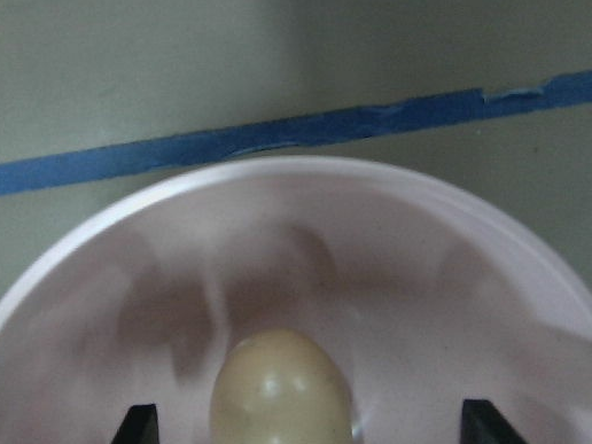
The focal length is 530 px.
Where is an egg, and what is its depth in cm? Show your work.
Position in the image: (280, 399)
Edges: (210, 415), (350, 415)
Apparent size = 350 − 210 = 140 px
Physical size ≈ 4.1 cm
Distance = focal length × physical size / apparent size = 530 × 4.1 / 140 = 15.5 cm
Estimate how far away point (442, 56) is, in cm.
16.3
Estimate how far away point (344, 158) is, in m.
0.169
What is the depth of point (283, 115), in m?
0.165
